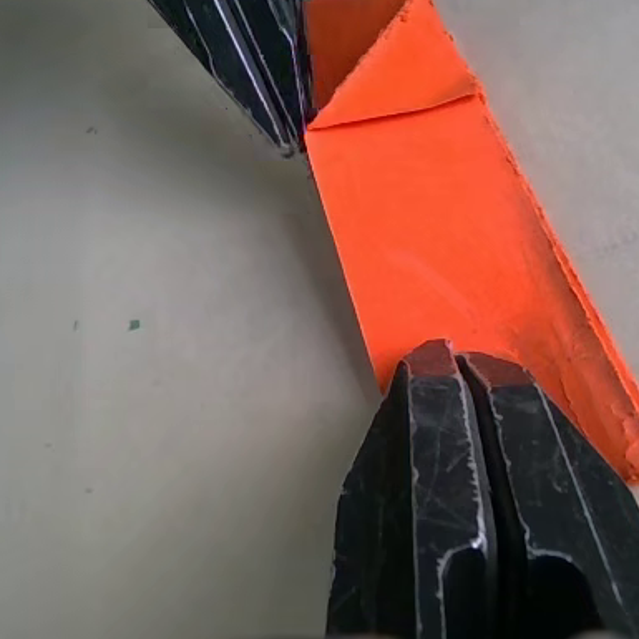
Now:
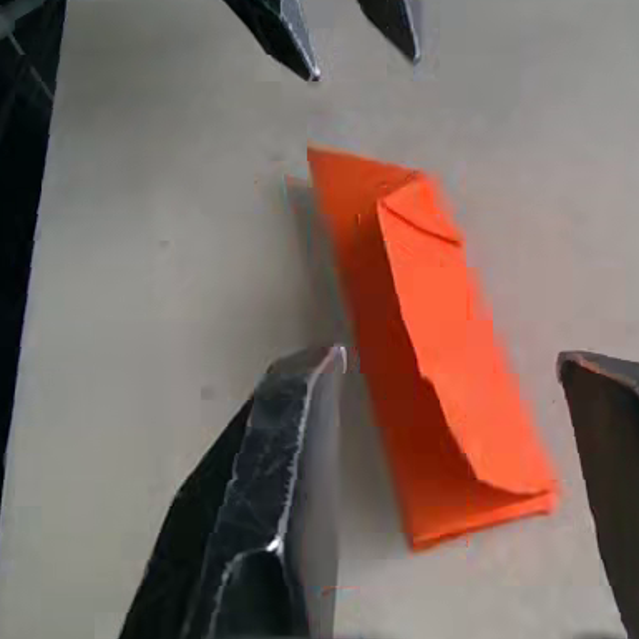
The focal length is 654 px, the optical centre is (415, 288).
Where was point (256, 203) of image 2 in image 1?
hidden
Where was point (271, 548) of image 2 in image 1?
on the gripper
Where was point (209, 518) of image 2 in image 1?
on the gripper
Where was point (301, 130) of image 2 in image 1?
out of view
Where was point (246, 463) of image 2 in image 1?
on the gripper
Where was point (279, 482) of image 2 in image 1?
on the gripper
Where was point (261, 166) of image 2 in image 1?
out of view
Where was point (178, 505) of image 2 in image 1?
on the gripper
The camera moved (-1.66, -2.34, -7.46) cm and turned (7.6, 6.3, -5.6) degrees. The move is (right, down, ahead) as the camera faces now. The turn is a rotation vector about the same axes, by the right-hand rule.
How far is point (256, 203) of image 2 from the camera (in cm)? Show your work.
Match in image 1: hidden, so can't triangulate
Estimated depth ≈ 25.4 cm
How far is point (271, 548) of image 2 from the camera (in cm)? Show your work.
Match in image 1: it moves with the camera, so can't triangulate
Estimated depth ≈ 5.8 cm
